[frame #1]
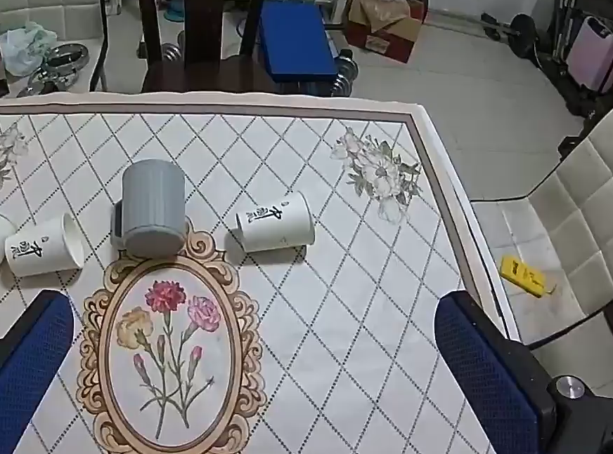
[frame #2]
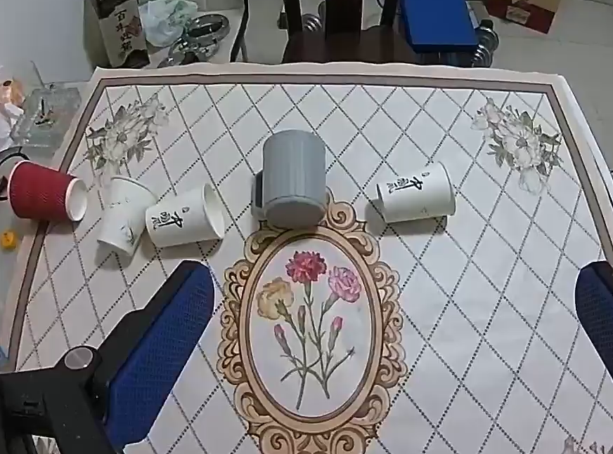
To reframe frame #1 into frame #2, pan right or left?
Left.
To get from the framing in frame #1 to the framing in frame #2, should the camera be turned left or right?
Left.
